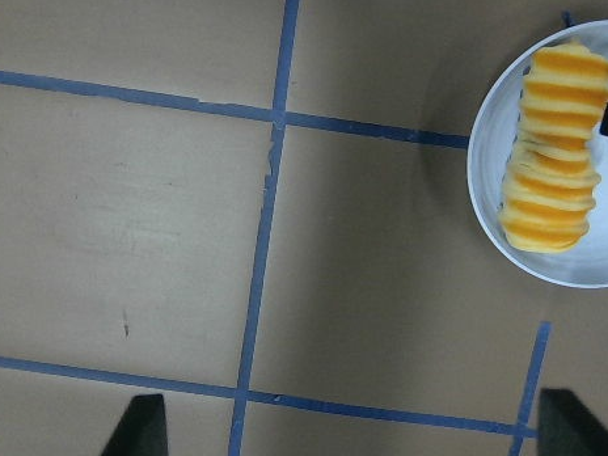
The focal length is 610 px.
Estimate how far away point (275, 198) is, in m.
0.48
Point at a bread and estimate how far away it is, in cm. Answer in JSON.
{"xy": [552, 151], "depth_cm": 42.1}
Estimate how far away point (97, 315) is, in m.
0.50
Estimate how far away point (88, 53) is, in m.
0.46
